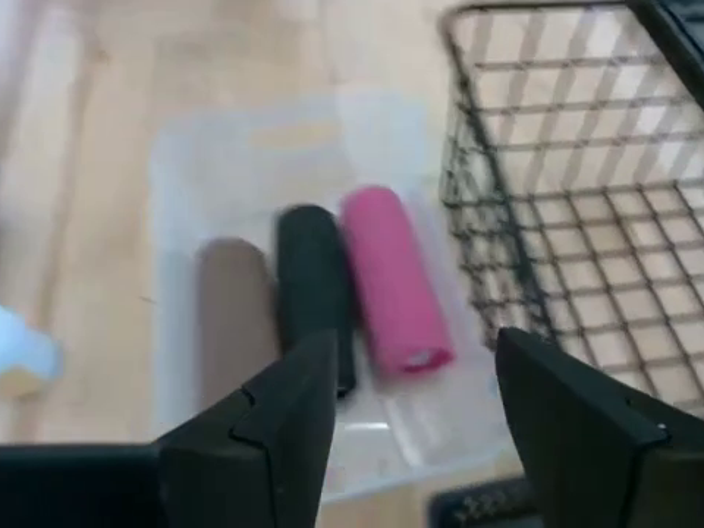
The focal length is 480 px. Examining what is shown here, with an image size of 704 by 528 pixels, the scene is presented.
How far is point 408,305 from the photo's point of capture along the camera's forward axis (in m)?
0.242

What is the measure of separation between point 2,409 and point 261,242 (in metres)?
0.168

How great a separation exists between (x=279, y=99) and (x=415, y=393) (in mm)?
257

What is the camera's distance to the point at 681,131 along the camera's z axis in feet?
1.241

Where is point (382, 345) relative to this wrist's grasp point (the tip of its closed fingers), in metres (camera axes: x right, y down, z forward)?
(0.001, 0.021, 0.128)

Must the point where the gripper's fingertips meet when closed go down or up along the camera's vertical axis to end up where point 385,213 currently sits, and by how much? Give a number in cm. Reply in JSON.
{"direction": "up", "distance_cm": 4.8}

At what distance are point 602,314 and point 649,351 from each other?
0.034m

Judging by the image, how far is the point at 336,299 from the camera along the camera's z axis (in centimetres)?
25.0

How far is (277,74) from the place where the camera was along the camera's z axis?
1.317 feet

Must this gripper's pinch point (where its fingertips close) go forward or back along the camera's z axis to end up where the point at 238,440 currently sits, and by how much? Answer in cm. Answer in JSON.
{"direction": "back", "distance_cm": 5.0}

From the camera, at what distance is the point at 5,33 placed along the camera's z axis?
0.423 meters

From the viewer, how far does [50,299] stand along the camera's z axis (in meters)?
0.292

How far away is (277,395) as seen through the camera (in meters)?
0.071

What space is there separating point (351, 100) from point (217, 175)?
126mm

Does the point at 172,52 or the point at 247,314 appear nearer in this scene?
the point at 247,314

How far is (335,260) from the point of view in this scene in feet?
0.863

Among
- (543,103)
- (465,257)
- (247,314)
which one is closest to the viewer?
(247,314)

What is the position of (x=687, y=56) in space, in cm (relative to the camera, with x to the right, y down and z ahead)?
(29.9, -18.5, 40.8)

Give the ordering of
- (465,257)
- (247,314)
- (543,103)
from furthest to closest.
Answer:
1. (543,103)
2. (465,257)
3. (247,314)

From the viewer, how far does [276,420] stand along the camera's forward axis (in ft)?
0.208

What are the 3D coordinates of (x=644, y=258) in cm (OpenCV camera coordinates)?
(19.9, -0.4, 31.3)

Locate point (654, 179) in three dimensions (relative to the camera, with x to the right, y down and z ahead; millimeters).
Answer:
(231, -64, 350)

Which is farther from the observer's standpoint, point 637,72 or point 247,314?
point 637,72

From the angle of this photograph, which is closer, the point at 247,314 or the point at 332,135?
the point at 247,314

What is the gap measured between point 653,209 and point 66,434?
0.401 metres

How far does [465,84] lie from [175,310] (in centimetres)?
20.9

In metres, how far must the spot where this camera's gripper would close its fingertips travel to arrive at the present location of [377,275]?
0.146
